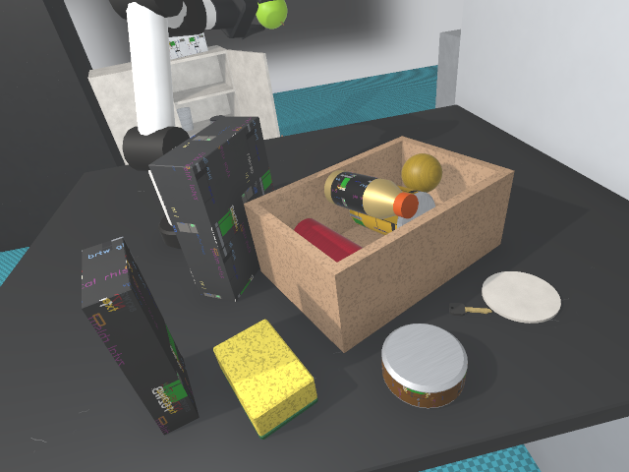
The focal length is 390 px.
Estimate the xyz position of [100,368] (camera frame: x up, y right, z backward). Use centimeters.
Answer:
(-16.2, -26.2, -47.5)

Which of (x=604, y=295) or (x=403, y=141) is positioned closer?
(x=604, y=295)

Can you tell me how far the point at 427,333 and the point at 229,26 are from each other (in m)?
0.705

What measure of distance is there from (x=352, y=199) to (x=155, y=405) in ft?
1.054

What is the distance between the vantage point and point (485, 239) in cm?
53.9

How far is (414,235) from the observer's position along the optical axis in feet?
1.422

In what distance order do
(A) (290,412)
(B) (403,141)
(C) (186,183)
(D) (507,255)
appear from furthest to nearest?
1. (B) (403,141)
2. (D) (507,255)
3. (C) (186,183)
4. (A) (290,412)

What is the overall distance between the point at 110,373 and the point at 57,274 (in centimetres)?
27.8

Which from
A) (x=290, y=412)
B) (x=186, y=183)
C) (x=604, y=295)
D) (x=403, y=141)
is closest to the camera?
(x=290, y=412)

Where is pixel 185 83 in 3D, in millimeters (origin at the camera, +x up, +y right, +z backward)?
(816, -690, -2066)

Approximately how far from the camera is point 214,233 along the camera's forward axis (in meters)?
0.477

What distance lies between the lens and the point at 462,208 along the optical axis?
1.543ft

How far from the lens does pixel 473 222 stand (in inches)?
19.69

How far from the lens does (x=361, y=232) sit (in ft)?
2.092

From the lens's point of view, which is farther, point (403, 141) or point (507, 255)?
point (403, 141)

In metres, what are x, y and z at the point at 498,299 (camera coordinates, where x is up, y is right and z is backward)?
(-0.079, 0.230, -0.483)

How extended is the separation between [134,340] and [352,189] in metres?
0.309

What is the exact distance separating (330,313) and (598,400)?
10.62 inches

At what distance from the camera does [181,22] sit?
26.05 inches

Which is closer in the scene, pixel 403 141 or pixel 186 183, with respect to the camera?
pixel 186 183

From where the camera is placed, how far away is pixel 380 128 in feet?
3.342

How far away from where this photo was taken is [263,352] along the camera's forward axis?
0.414 m

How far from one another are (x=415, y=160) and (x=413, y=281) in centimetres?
17.2
